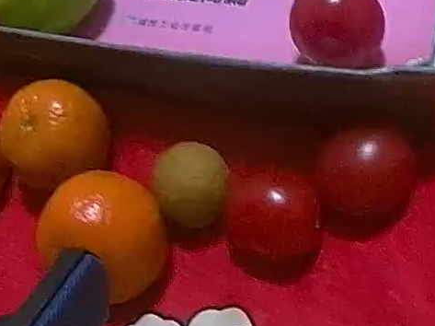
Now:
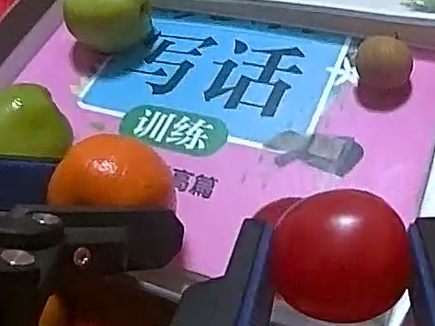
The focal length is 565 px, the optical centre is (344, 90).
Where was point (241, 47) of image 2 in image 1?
out of view
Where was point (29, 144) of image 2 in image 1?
out of view
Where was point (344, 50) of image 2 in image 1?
out of view
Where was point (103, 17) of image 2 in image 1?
out of view
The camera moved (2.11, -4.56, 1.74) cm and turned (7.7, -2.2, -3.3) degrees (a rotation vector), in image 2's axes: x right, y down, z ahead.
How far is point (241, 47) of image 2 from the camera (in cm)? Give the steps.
In image 1: out of view, so can't triangulate
Depth by eye ~ 25.6 cm
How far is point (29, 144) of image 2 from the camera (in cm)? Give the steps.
In image 1: out of view, so can't triangulate
Depth by eye ~ 18.7 cm
